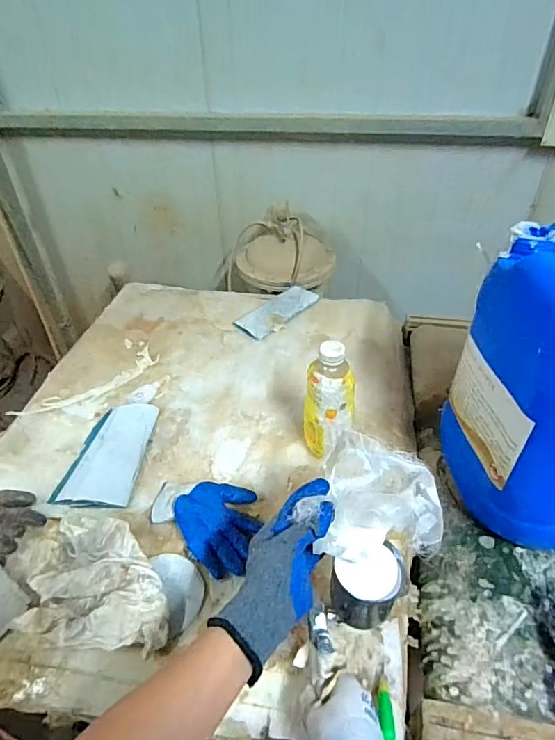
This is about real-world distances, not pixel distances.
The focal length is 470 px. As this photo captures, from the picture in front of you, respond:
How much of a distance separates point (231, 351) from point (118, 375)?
0.263m

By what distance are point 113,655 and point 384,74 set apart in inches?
60.27

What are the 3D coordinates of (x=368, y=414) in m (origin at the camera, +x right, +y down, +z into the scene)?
(0.178, 0.088, 0.917)

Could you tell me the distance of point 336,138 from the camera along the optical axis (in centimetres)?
149.2

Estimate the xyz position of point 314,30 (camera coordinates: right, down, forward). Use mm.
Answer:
(104, -969, 1330)

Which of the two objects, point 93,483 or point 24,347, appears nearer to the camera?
point 93,483

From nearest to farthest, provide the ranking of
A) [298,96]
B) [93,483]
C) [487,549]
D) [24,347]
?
[487,549], [93,483], [298,96], [24,347]

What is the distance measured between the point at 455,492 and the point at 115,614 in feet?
1.841

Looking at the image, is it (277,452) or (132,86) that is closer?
(277,452)

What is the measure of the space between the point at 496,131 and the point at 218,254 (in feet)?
3.204

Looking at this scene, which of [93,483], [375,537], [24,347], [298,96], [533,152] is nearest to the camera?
[375,537]

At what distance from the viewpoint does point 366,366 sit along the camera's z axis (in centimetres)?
103.8

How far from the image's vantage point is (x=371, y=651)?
602 mm

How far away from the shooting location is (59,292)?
2.020 metres

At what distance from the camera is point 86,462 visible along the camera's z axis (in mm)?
835

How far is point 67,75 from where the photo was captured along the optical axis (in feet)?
4.851

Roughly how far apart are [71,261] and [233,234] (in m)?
0.763

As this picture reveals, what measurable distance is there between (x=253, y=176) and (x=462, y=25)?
718mm

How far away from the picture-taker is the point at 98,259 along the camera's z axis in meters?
1.992

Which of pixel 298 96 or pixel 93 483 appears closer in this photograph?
pixel 93 483

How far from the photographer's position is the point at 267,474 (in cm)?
81.9

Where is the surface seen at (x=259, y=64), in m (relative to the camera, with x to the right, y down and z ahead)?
(-0.053, -0.914, 1.395)

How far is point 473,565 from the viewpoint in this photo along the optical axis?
69.4cm
